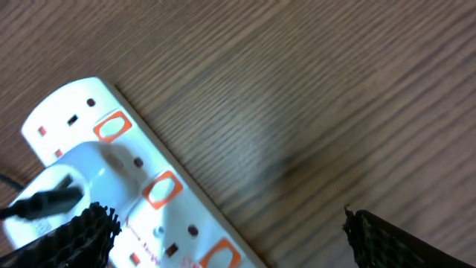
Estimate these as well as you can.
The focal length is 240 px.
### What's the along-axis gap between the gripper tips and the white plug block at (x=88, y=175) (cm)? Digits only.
3.1

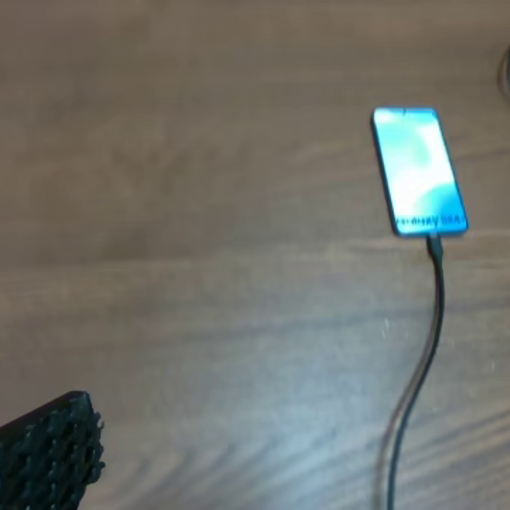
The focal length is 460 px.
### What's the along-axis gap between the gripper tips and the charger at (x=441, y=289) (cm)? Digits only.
29.6

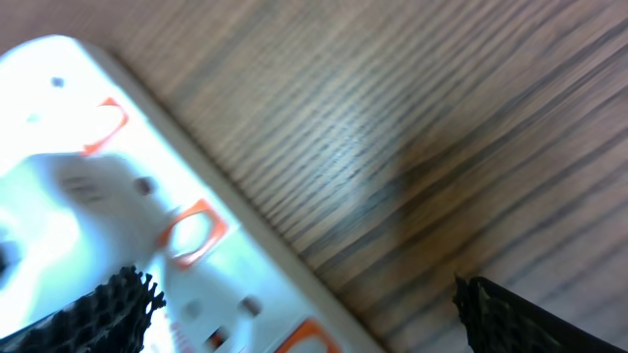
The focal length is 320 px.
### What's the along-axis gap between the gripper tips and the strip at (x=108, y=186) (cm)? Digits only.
1.6

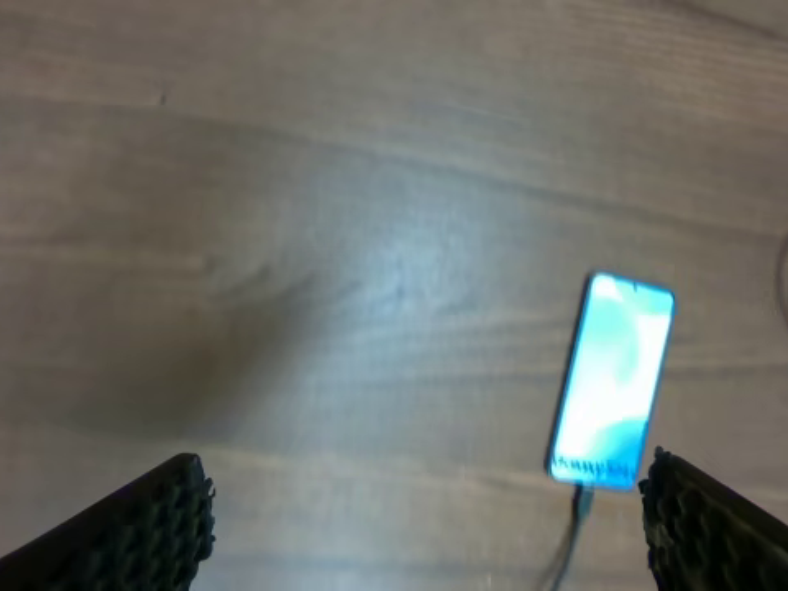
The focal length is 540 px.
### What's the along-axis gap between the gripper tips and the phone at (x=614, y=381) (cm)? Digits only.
26.4

